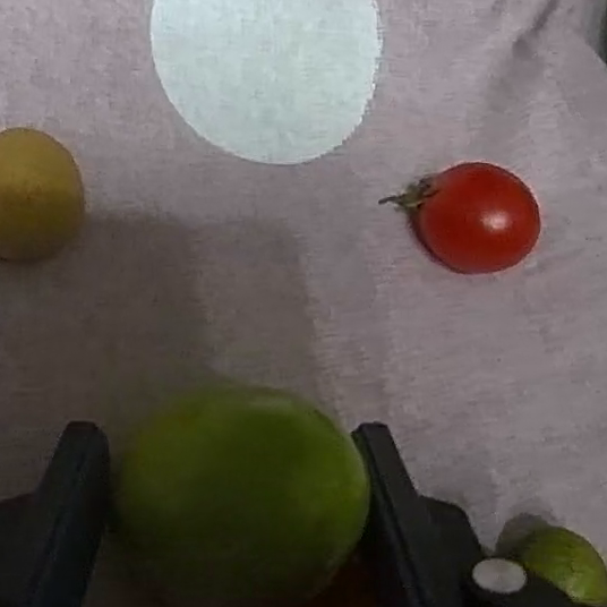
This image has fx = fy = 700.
Adding atmospheric haze in post, where far objects fade toward gray, which of the tomato at (475, 216) or the green fruit at (242, 497) would keep more of its original color?
Answer: the green fruit
Which side of centre, left or right, is the only one the tomato at (475, 216) is absent from?
Answer: left
A mislabeled point sits on the tomato at (475, 216) although it was supposed to mark the green fruit at (242, 497). Is the mistake an offset to the left or right?
Answer: right
